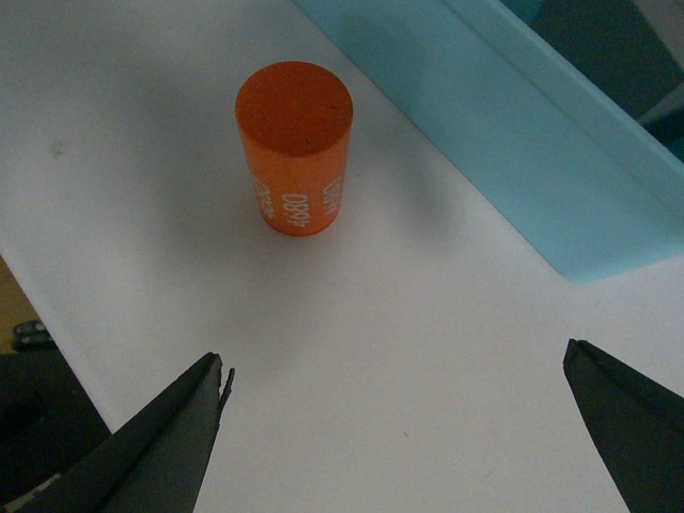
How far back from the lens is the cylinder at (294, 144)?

Around 164 mm.

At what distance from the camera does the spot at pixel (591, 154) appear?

About 165 mm.

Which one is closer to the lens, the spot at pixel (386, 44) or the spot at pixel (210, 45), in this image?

The spot at pixel (386, 44) is closer.

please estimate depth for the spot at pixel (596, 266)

About 210 mm.

